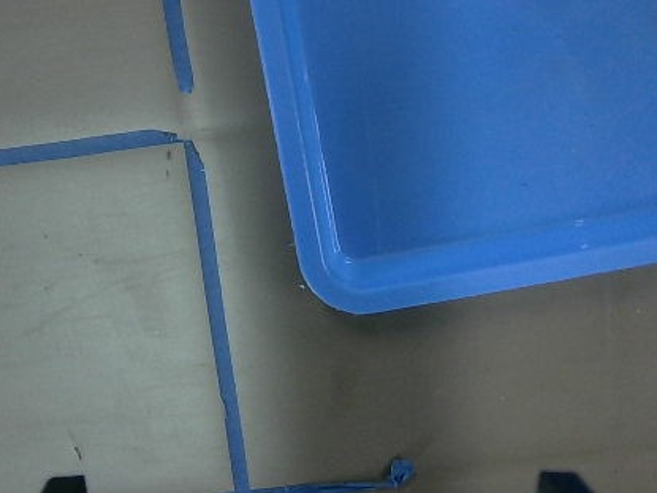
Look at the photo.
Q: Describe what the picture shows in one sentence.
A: A blue plastic tray sits on a dull grayish surface marked with strips of blue tape, with dark gripper tips just visible at the bottom edge.
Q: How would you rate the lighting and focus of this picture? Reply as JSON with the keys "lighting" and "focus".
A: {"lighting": "somewhat dim", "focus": "slightly soft"}
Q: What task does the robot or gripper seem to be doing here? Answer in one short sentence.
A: The gripper seems to be hovering empty over a taped work surface near a container, but the exact task isn't clear.
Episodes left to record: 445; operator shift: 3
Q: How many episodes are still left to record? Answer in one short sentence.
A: There are 445 episodes left to record.
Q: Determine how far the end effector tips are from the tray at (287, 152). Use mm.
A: 256mm.
